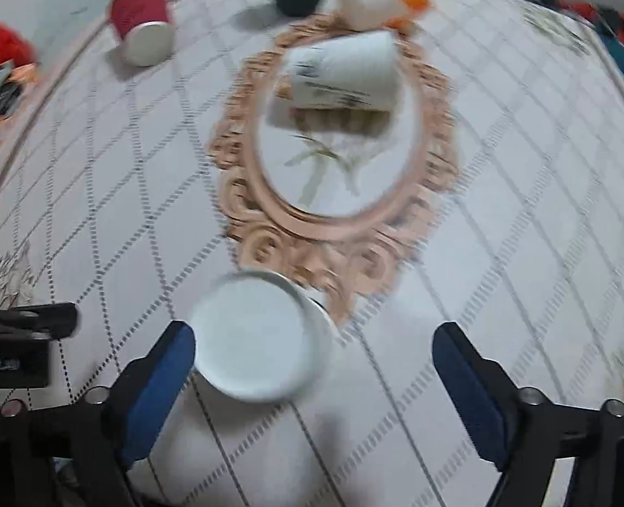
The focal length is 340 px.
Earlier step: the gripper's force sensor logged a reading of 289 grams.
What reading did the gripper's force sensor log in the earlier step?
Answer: The force sensor logged 289 grams.
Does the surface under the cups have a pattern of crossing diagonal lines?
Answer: Yes, crossing diagonal lines form a diamond pattern on it.
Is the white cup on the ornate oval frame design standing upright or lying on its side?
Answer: It is lying on its side.
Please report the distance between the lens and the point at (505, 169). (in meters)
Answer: 0.257 meters
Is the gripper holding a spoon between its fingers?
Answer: No, it isn't.
